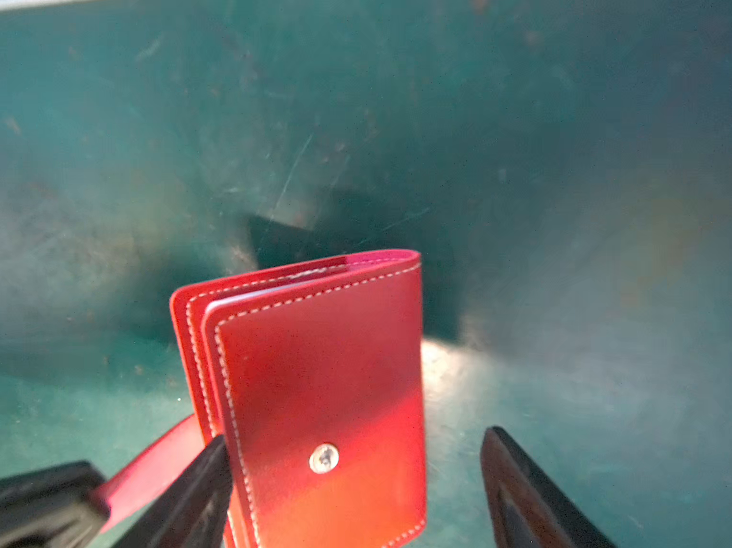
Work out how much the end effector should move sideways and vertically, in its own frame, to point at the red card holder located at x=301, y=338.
0.5 inches left; 1.2 inches up
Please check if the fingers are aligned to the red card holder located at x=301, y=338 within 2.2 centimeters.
No
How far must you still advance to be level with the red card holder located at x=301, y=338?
About 0.5 inches
